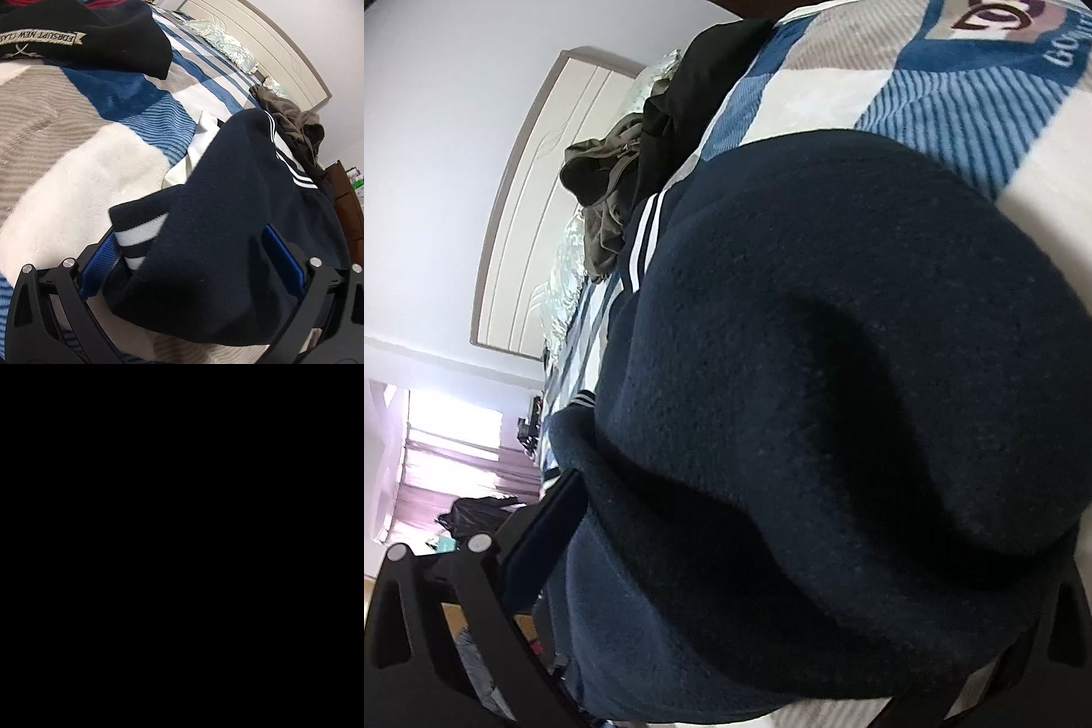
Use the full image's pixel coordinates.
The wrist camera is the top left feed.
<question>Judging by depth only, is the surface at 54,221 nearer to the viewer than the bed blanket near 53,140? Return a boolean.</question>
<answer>True</answer>
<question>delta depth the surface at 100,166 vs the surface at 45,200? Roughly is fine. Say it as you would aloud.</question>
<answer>Four centimetres.</answer>
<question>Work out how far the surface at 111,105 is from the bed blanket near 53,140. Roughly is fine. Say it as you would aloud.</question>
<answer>Nine centimetres.</answer>
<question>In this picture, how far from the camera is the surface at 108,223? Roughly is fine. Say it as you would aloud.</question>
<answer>Eleven centimetres.</answer>
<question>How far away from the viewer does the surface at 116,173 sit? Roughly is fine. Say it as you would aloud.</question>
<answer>Thirteen centimetres.</answer>
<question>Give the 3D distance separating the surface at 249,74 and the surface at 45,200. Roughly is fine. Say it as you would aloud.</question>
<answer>One hundred forty-six centimetres.</answer>
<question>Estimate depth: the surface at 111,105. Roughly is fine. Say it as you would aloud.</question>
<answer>Eighteen centimetres.</answer>
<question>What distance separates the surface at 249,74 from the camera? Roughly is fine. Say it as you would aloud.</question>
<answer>One hundred nine centimetres.</answer>
